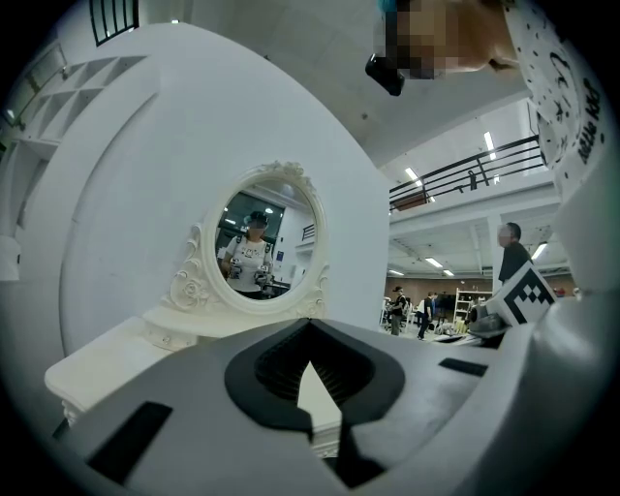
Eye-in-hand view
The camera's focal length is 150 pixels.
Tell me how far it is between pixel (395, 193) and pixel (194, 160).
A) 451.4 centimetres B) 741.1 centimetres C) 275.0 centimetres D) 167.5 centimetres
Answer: A
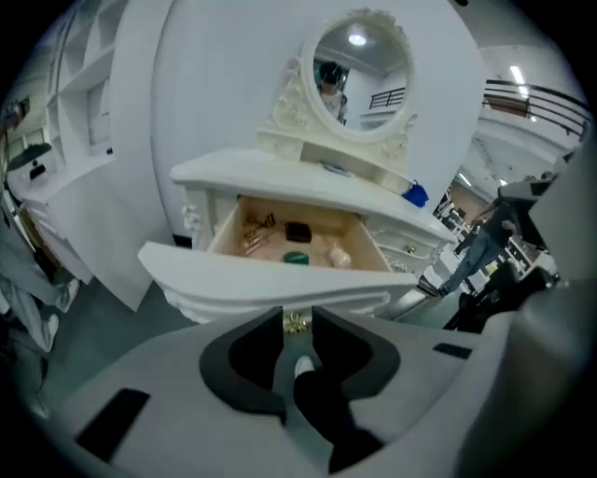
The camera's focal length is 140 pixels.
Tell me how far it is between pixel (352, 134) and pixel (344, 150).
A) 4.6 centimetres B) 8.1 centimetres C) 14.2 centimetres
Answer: C
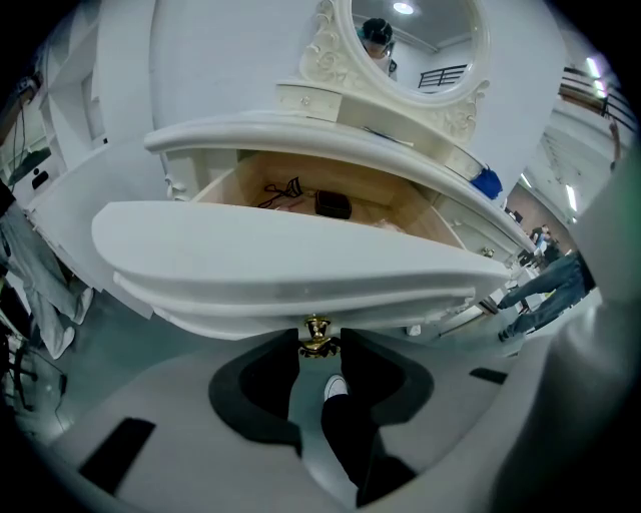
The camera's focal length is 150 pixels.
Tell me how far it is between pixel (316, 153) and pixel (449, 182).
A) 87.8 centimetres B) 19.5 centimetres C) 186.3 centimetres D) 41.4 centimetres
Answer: B
